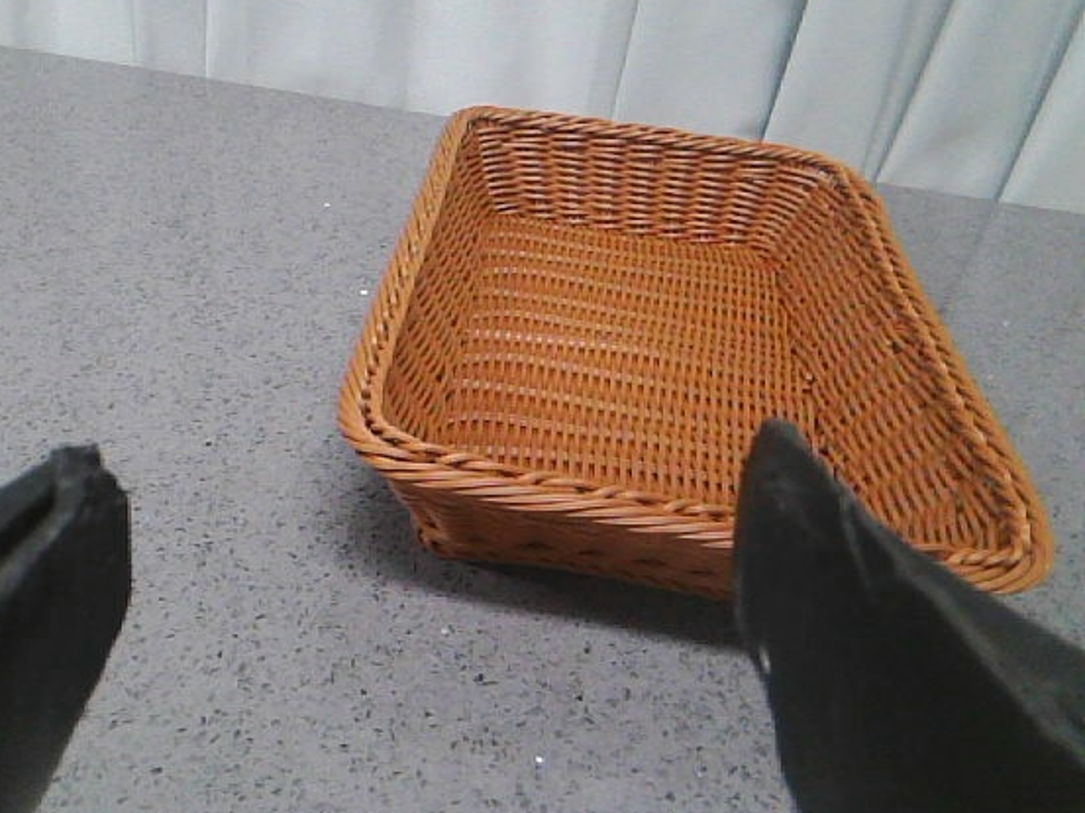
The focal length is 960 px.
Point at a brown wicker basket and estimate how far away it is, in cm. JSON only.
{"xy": [611, 295], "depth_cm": 52.5}
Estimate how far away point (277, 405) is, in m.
0.43
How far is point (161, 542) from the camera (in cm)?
35.3
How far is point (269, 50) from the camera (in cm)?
73.7
